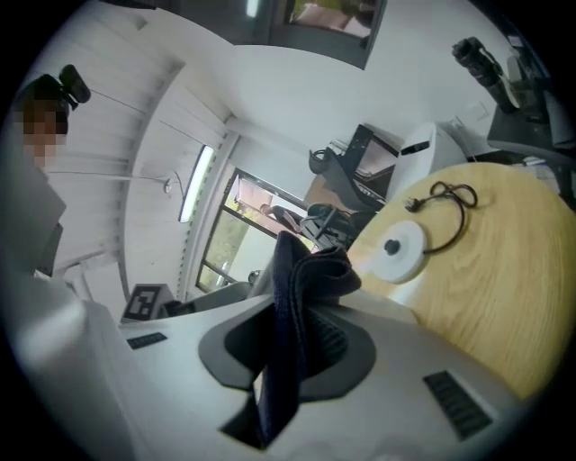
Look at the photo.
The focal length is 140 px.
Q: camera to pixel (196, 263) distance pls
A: 2.960 meters.
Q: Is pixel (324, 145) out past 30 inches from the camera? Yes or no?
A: Yes.
